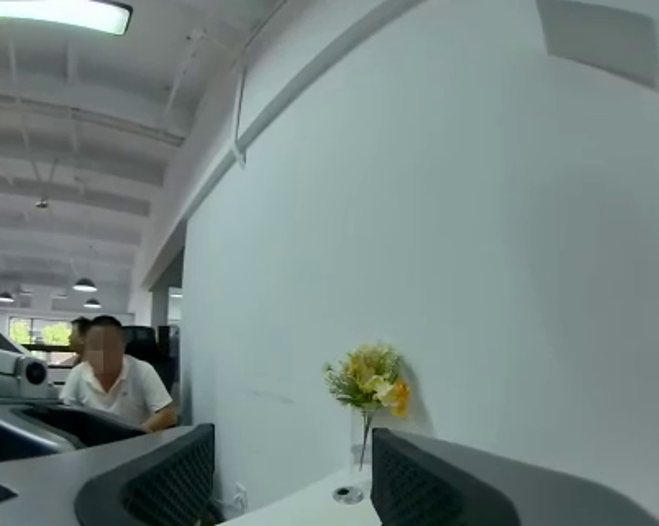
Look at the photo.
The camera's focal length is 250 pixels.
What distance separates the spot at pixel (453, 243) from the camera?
about 48.4 cm
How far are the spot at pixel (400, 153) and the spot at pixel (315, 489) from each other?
about 82.5 cm
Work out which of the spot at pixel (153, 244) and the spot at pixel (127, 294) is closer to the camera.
the spot at pixel (153, 244)
